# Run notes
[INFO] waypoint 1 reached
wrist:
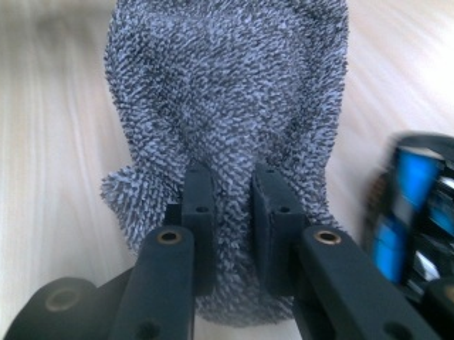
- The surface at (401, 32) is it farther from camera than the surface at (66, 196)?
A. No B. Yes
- B
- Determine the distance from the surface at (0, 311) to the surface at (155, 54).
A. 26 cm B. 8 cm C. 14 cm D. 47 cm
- C
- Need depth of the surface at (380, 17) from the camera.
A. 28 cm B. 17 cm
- A
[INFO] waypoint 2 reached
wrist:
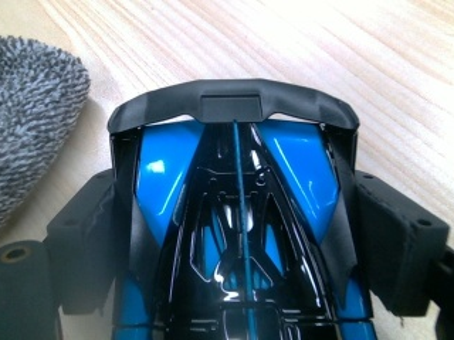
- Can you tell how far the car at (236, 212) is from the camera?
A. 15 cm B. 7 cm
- B
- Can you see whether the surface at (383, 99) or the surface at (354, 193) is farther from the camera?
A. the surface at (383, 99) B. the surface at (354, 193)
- A
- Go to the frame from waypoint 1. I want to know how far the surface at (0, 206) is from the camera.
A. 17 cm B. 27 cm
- A
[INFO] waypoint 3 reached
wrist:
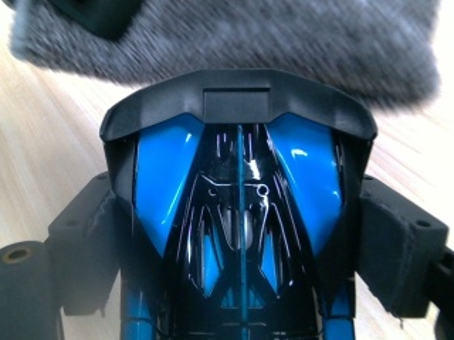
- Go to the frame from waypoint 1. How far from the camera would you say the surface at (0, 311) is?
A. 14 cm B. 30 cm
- A
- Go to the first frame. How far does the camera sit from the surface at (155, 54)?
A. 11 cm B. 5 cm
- A
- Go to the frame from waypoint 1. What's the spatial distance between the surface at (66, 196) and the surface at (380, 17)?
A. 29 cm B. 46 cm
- A
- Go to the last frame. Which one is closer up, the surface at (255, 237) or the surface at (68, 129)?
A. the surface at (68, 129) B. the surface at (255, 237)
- B
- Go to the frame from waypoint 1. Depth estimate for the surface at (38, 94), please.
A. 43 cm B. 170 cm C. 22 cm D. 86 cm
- C
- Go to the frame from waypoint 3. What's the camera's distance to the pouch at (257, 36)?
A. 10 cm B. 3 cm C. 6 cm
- A
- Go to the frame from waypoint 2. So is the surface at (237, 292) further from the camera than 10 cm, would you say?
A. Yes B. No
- B
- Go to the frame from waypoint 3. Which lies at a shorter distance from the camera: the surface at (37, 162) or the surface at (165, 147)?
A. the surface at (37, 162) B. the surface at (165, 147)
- B
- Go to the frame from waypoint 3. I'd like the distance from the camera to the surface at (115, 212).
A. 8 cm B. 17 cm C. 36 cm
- A
